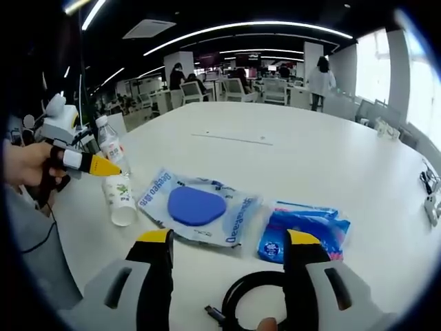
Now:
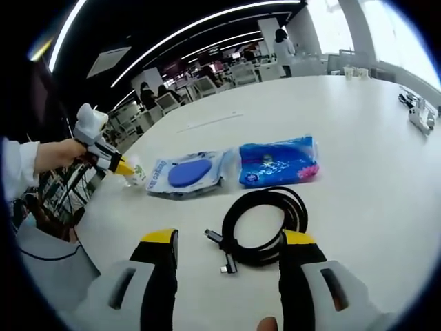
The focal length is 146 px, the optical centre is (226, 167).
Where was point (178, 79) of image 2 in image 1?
[210, 72]
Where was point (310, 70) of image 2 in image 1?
[341, 110]
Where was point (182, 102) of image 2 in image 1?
[205, 96]
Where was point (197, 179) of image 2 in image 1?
[205, 223]
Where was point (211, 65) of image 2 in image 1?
[246, 70]
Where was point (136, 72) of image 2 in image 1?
[171, 50]
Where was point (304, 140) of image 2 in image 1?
[341, 222]
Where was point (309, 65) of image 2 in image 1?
[342, 104]
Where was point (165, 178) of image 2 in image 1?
[164, 199]
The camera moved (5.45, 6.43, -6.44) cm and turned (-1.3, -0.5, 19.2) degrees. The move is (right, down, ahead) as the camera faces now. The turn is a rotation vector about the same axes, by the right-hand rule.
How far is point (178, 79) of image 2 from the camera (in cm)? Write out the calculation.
In image 1: (210, 72)
Lens distortion: too large to triangulate
Depth by eye ≈ 314.0 cm
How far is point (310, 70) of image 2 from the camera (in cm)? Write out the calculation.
In image 1: (341, 110)
Lens distortion: too large to triangulate
Depth by eye ≈ 138.8 cm
